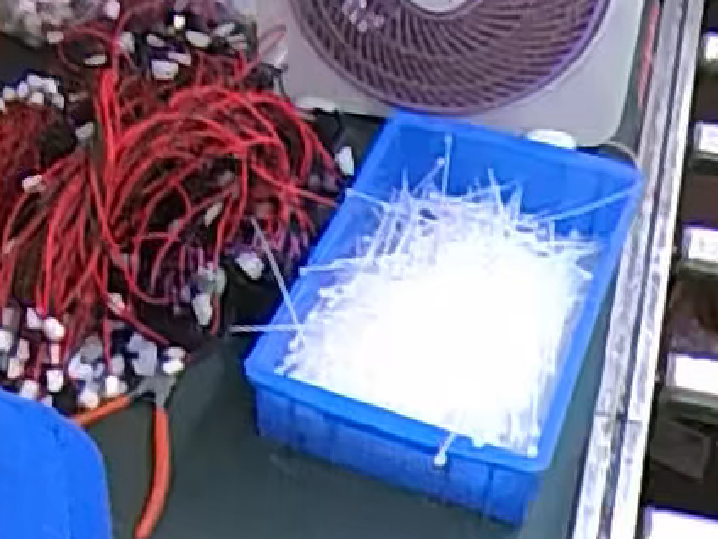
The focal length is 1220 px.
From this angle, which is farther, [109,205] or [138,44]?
[138,44]

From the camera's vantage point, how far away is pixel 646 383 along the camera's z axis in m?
0.925

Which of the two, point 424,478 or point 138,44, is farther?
point 138,44

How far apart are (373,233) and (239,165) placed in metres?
0.117

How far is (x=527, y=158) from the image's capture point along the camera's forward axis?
0.954 m

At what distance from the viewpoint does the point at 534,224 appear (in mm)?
962

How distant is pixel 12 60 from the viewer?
3.612ft

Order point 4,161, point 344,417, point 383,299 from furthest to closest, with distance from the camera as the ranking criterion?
point 4,161, point 383,299, point 344,417

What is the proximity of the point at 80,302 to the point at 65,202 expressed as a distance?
0.265 feet

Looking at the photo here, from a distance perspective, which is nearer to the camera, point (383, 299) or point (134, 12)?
point (383, 299)

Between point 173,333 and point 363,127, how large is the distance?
0.296 metres

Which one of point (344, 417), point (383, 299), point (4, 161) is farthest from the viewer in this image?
point (4, 161)

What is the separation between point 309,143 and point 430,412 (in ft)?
0.932

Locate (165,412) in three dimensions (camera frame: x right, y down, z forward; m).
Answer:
(-0.143, 0.105, 0.896)

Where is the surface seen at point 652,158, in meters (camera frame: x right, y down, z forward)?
(0.273, -0.103, 1.147)

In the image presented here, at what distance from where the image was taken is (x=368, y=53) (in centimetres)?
104.7

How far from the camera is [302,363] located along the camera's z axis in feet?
2.729

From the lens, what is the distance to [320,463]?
857 mm

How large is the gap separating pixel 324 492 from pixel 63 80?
43.9 centimetres

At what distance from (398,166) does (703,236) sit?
11.83 inches

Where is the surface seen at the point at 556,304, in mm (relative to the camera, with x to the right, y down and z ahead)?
(137, 24, 859)

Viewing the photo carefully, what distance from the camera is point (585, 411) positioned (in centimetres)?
87.0

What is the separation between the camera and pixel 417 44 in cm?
101.9
